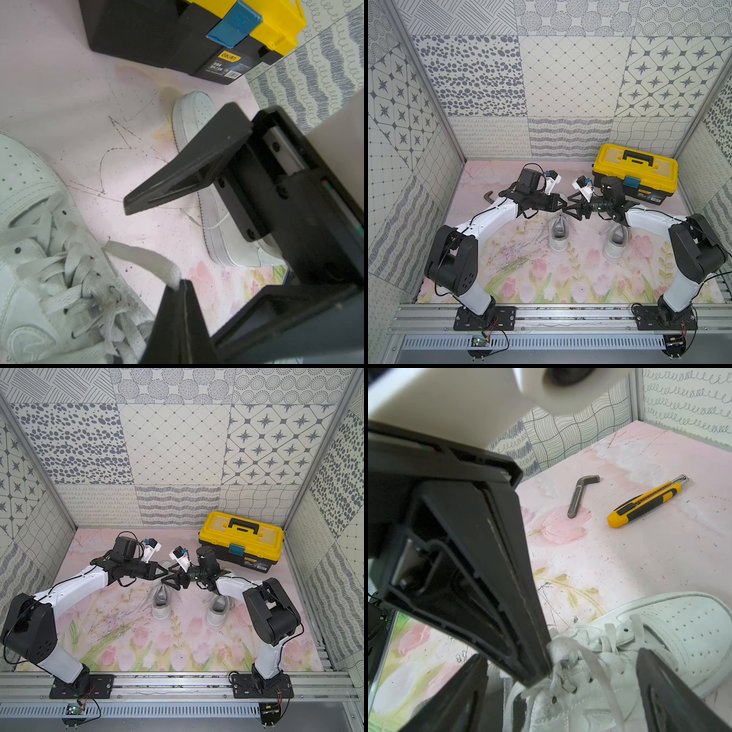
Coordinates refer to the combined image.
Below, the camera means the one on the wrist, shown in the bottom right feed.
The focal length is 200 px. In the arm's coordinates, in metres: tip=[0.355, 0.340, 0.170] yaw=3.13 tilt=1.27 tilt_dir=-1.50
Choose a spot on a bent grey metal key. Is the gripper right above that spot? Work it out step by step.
Bent grey metal key: pixel (579, 494)
Where the gripper would land: (561, 661)
Offset right in the image ≈ 0.002 m
Offset up in the image ≈ 0.356 m
Image right, in the arm's axes = (cos(yaw), sin(yaw)) = (cos(3.13), sin(3.13)) = (-1.000, 0.012)
Image up, in the arm's axes = (-sin(yaw), cos(yaw)) = (-0.012, -1.000)
Move = offset right * image right + offset up * image up = 0.002 * (-1.000, 0.012) + 0.356 * (-0.012, -1.000) = (-0.006, -0.356) m
New position = tip + move = (0.355, 0.340) + (-0.006, -0.356) = (0.349, -0.016) m
Length of the move = sqrt((-0.006)^2 + (-0.356)^2) = 0.356 m
Lined up (within 0.02 m)? 0.356 >= 0.02, so no
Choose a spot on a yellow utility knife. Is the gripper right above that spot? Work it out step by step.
Yellow utility knife: pixel (646, 501)
Where the gripper would land: (561, 661)
Offset right in the image ≈ 0.115 m
Offset up in the image ≈ 0.265 m
Image right, in the arm's axes = (cos(yaw), sin(yaw)) = (cos(3.13), sin(3.13)) = (-1.000, 0.012)
Image up, in the arm's axes = (-sin(yaw), cos(yaw)) = (-0.012, -1.000)
Move = offset right * image right + offset up * image up = 0.115 * (-1.000, 0.012) + 0.265 * (-0.012, -1.000) = (-0.118, -0.264) m
New position = tip + move = (0.355, 0.340) + (-0.118, -0.264) = (0.237, 0.076) m
Length of the move = sqrt((-0.118)^2 + (-0.264)^2) = 0.289 m
Lined up (within 0.02 m)? 0.289 >= 0.02, so no
